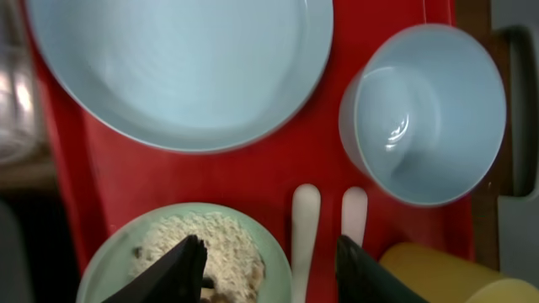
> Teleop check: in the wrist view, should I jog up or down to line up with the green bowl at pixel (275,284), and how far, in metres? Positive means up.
-0.090
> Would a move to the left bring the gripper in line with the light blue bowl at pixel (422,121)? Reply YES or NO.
NO
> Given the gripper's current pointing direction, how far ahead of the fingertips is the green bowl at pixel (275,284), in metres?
0.056
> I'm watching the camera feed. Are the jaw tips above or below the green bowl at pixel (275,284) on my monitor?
above
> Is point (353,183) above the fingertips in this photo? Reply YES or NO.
YES
